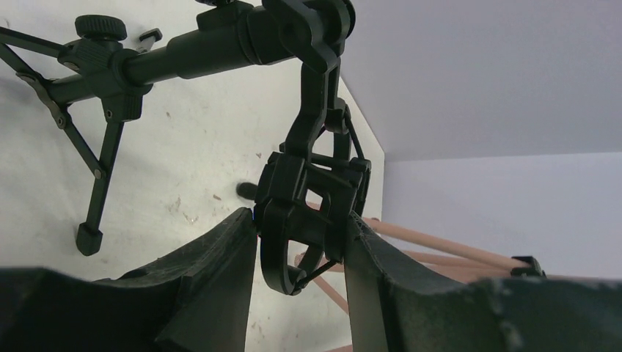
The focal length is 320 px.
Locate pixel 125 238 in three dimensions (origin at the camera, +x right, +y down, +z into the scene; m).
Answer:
(-0.141, 0.045, 0.241)

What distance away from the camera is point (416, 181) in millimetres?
1029

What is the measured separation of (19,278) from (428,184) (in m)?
1.06

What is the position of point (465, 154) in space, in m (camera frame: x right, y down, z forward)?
(0.476, -0.078, 0.964)

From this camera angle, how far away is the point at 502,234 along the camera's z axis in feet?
2.88

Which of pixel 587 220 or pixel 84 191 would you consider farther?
pixel 587 220

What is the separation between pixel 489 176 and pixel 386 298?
102.5 centimetres

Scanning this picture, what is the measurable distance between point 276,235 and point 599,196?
102.9 centimetres

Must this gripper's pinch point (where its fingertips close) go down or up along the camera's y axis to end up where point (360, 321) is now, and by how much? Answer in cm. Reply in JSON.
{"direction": "down", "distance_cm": 2.5}

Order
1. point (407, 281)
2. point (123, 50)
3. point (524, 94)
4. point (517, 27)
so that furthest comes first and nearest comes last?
point (524, 94), point (517, 27), point (123, 50), point (407, 281)

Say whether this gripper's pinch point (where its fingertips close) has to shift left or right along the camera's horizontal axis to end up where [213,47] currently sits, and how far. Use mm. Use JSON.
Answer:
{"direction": "left", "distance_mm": 37}

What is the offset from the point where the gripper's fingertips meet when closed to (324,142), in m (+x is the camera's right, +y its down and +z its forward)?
(0.032, -0.082, 0.402)

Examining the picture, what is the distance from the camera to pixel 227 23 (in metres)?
0.13

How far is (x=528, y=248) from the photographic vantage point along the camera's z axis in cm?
84.0

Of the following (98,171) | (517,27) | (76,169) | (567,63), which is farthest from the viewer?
(567,63)

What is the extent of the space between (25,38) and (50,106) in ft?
0.12

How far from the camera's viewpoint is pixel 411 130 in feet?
2.85

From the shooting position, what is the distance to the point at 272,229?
12.7cm

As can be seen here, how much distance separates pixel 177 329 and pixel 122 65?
0.488ft

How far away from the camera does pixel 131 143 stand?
24.9 cm

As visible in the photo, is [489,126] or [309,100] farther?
[489,126]

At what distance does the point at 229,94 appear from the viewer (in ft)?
1.16

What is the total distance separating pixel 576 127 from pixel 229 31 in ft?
3.03

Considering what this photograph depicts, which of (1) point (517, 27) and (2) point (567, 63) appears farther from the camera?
(2) point (567, 63)

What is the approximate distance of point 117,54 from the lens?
0.16 metres

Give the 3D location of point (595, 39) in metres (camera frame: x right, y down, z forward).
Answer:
(0.473, -0.231, 0.519)

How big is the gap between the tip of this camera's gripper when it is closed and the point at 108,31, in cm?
13.7
